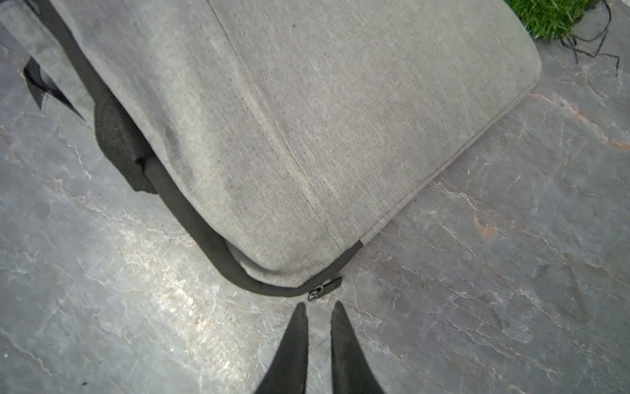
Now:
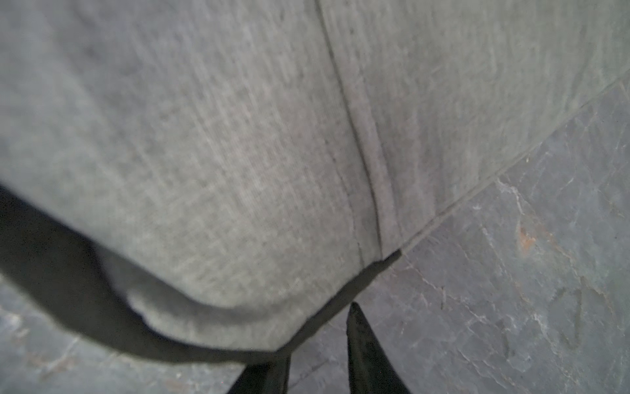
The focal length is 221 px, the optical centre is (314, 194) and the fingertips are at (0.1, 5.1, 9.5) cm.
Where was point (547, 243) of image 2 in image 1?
[511, 229]
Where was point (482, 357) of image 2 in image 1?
[473, 327]
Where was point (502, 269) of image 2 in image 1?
[471, 254]
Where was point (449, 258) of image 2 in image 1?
[419, 250]
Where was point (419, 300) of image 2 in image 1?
[402, 281]
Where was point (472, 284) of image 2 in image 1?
[446, 267]
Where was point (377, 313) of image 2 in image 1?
[372, 292]
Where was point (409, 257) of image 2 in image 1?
[386, 252]
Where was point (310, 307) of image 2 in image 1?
[312, 271]
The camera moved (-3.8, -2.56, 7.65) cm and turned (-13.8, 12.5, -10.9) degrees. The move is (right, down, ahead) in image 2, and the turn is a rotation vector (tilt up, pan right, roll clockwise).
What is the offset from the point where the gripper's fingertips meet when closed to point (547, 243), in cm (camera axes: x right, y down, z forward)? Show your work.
Same point in image 1: (511, 229)
Lens distortion: small
Without the rotation = (511, 229) rotated by (13.8, -12.5, 10.9) degrees = (431, 201)
Parallax in x = 431 − 547 = -116 px
Pixels from centre = 431 − 314 = 117 px
Depth = (focal length × move right − pixels from centre × move ahead) ÷ parallax = (221 × (-3.8) − 117 × 7.65) ÷ (-116) = (-839.8 − 895.05) ÷ (-116) = -1734.85 ÷ (-116) = 15.0 cm
Right of the camera ≈ 15.9 cm
Down from the camera ≈ 3.2 cm
From the fingertips = (right, down, depth) − fingertips = (15.9, 3.2, 15.0) − (0.1, 5.1, 9.5) = (15.8, -1.9, 5.5) cm
Between the fingers? no
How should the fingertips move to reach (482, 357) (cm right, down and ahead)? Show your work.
Same point in image 1: (473, 327)
Lens distortion: small
Without the rotation = (473, 327) rotated by (13.8, -12.5, 10.9) degrees = (380, 271)
Parallax in x = 380 − 482 = -102 px
Pixels from centre = 380 − 314 = 66 px
Depth = (focal length × move right − pixels from centre × move ahead) ÷ parallax = (221 × (-3.8) − 66 × 7.65) ÷ (-102) = (-839.8 − 504.9) ÷ (-102) = -1344.7 ÷ (-102) = 13.2 cm
Right of the camera ≈ 10.1 cm
Down from the camera ≈ 9.2 cm
From the fingertips = (right, down, depth) − fingertips = (10.1, 9.2, 13.2) − (0.1, 5.1, 9.5) = (10.0, 4.1, 3.7) cm
Between the fingers? no
